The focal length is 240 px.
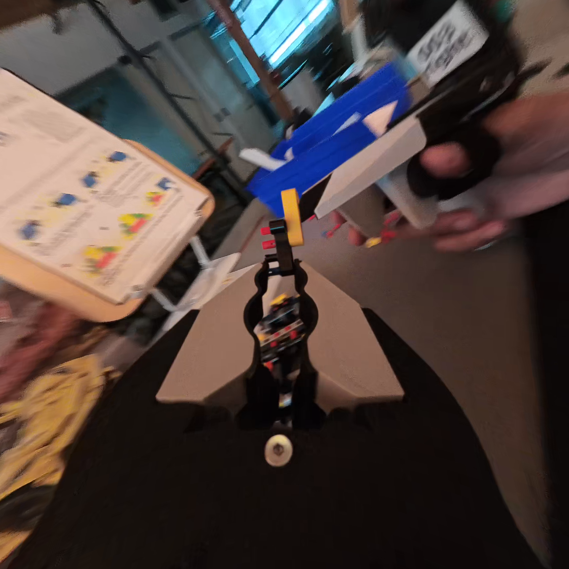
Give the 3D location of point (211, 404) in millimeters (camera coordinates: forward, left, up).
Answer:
(63, 19, -32)

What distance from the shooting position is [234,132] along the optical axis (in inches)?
188.59

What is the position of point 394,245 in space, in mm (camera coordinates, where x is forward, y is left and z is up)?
(284, -131, 46)

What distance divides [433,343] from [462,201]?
111mm

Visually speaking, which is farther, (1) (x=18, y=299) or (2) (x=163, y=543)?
(1) (x=18, y=299)

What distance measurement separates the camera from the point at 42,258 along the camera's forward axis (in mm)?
385

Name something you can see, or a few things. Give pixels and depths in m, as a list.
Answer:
- small assembly [284, 234]: 0.130 m
- tilted instruction board [92, 197]: 0.439 m
- blue bin [332, 154]: 0.384 m

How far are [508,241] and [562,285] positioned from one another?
7.1 cm

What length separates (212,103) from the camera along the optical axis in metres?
4.49

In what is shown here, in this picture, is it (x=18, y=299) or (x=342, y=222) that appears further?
(x=18, y=299)

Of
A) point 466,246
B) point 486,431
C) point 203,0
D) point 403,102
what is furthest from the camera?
point 203,0

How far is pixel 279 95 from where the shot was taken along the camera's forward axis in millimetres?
3821

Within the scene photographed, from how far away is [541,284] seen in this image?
6.21 inches

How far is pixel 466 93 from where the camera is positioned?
0.12 metres

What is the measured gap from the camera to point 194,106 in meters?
4.23

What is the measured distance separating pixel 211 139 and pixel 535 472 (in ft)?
17.29

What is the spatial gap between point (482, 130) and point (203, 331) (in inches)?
7.00

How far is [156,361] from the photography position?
0.07 m
